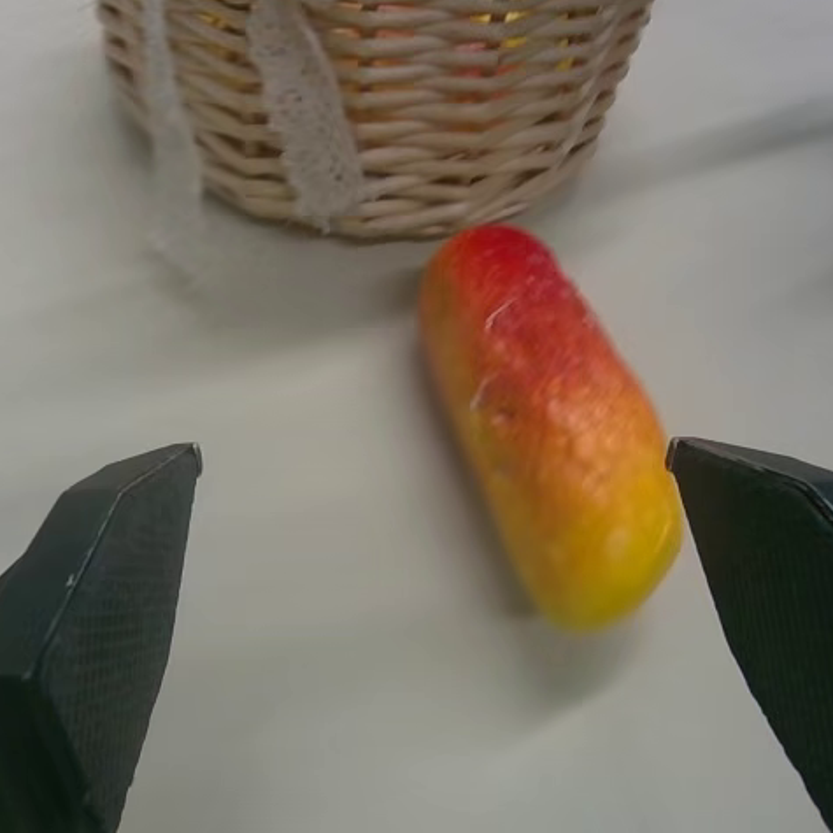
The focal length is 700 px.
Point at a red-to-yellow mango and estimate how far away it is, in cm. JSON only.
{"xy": [558, 430], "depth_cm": 14.9}
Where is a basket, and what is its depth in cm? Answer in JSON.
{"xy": [481, 95], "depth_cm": 18.9}
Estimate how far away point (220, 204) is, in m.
0.243
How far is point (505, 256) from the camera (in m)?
0.187
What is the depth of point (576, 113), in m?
0.203
